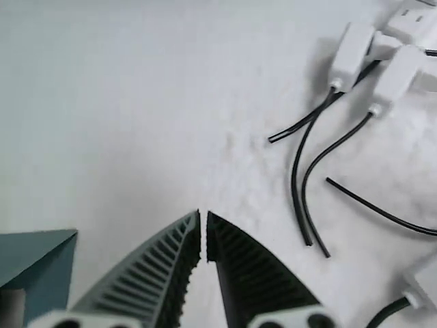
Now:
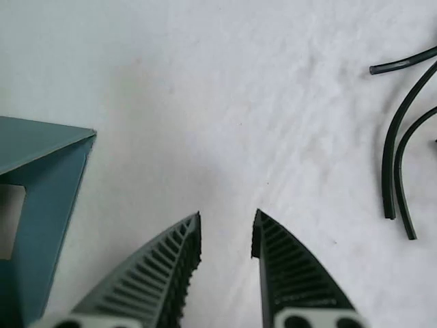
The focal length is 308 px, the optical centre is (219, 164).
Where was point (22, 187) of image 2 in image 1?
[22, 290]
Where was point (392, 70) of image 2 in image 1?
[284, 137]
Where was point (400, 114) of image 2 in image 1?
[296, 165]
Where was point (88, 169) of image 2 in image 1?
[75, 263]
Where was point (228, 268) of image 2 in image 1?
[199, 317]
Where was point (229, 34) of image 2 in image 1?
[167, 134]
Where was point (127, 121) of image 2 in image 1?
[101, 216]
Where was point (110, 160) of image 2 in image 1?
[92, 250]
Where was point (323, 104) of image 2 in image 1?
[244, 170]
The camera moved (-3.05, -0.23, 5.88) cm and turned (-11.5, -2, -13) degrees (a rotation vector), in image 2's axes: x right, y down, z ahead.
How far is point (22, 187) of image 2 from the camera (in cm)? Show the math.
Same point in image 1: (22, 290)
Lens distortion: small
Corrected for the turn = (22, 290) rotated by (11.5, 2, 13) degrees = (30, 179)
Parallax in x = 30 - 22 = 8 px, too small to triangulate
Depth by eye ≈ 22.1 cm
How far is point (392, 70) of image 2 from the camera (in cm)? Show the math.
Same point in image 1: (284, 137)
Lens distortion: small
Corrected for the turn = (284, 137) rotated by (11.5, 2, 13) degrees = (309, 90)
Parallax in x = 309 - 392 = -83 px
Pixels from centre = 309 - 219 = 90 px
Depth = (focal length × move right - pixels from centre × move ahead) / parallax = (308 × (-3.05) - 90 × 5.88) / (-83) = (-939.4 - 529.2) / (-83) = -1468.6 / (-83) = 17.7 cm
